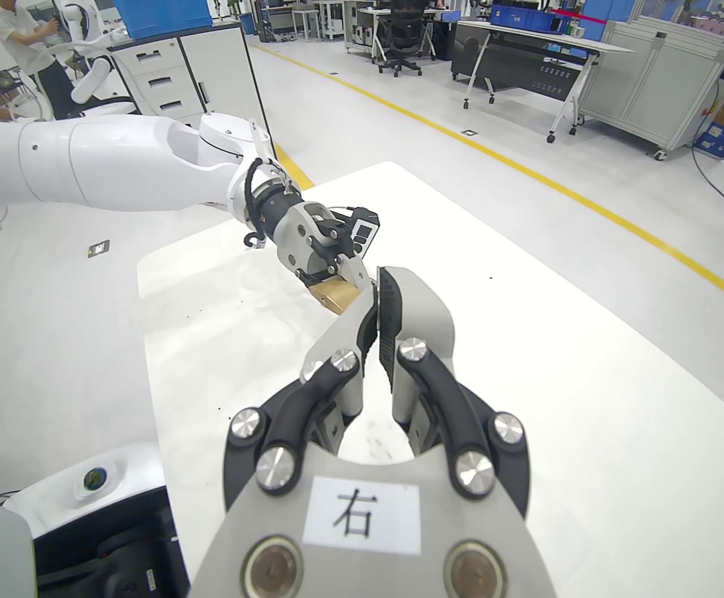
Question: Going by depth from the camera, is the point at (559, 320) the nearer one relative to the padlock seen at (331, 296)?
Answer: no

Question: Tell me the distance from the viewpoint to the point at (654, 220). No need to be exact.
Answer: That's 64 in.

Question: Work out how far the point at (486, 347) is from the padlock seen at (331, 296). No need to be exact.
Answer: roughly 9 in

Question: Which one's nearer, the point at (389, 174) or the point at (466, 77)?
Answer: The point at (389, 174), I think.

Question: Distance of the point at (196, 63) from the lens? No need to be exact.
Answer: 62 in.

